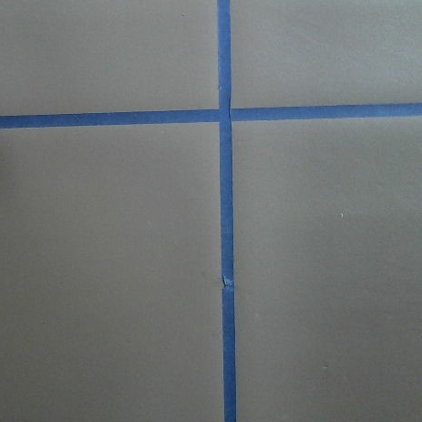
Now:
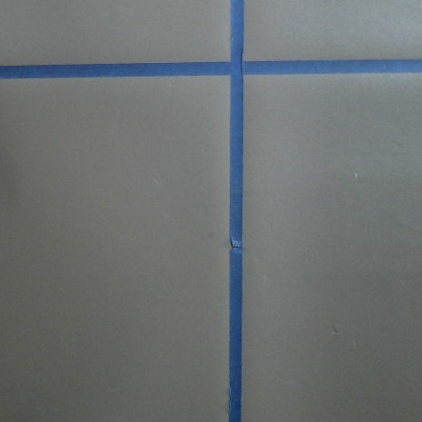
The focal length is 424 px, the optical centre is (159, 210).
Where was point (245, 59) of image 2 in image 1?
[233, 107]
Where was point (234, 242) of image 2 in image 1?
[226, 281]
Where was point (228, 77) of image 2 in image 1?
[217, 123]
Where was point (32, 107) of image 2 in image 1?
[31, 154]
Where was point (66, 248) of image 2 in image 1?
[65, 287]
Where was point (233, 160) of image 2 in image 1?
[224, 202]
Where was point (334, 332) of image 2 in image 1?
[326, 367]
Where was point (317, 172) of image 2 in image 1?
[305, 213]
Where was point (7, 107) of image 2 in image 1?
[8, 154]
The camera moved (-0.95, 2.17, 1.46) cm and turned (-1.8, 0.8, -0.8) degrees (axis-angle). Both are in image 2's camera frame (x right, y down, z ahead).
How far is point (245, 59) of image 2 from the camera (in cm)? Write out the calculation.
In image 1: (233, 107)
Lens distortion: small
Corrected for the turn = (233, 107) rotated by (1.8, -0.8, 0.8) degrees = (229, 94)
Shift in y = 94 − 59 = 35 px
Pixels from centre = 94 − 210 = -116 px
Depth = (focal length × move down − pixels from centre × move ahead) ÷ shift = (424 × 2.17 − (-116) × 1.46) ÷ 35 = (920.08 − (-169.36)) ÷ 35 = 1089.44 ÷ 35 = 31.1 cm
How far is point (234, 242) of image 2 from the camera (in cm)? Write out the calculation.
In image 1: (226, 281)
Lens distortion: small
Corrected for the turn = (226, 281) rotated by (1.8, -0.8, 0.8) degrees = (219, 268)
Shift in y = 268 − 242 = 26 px
Pixels from centre = 268 − 210 = 58 px
Depth = (focal length × move down − pixels from centre × move ahead) ÷ shift = (424 × 2.17 − 58 × 1.46) ÷ 26 = (920.08 − 84.68) ÷ 26 = 835.4 ÷ 26 = 32.1 cm
